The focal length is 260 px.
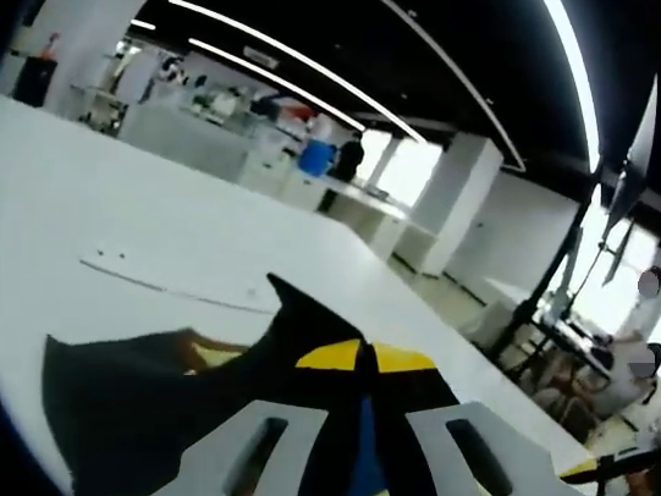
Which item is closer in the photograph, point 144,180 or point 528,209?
point 144,180

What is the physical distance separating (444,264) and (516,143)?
240.5 cm

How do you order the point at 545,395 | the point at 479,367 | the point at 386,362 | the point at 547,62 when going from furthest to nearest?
the point at 547,62 > the point at 545,395 > the point at 479,367 > the point at 386,362

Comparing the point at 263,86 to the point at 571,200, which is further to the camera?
the point at 263,86

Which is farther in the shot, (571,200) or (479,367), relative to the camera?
(571,200)

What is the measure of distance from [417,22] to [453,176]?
8.192 ft

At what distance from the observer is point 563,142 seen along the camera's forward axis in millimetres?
2148

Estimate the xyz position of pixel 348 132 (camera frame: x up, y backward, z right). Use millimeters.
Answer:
(2779, -5815, 392)

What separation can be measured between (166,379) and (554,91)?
3.287 metres

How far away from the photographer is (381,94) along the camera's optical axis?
166.16 inches

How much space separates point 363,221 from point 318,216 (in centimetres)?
202.8

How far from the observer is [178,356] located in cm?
19.7

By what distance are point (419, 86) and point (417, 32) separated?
1359mm

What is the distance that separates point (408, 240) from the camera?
4.056 metres

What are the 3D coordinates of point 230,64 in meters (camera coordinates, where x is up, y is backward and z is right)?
(4.017, -4.423, -2.417)

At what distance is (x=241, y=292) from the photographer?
13.75 inches

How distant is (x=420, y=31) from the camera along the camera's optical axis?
1902 millimetres

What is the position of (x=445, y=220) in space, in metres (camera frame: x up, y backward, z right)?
(0.412, -3.672, 1.748)

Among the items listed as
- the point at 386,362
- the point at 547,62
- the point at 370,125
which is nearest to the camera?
the point at 386,362

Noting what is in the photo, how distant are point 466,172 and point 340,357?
164.93 inches

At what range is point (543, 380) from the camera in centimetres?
118.4

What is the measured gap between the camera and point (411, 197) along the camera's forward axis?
194.36 inches

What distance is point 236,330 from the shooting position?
28.0 centimetres
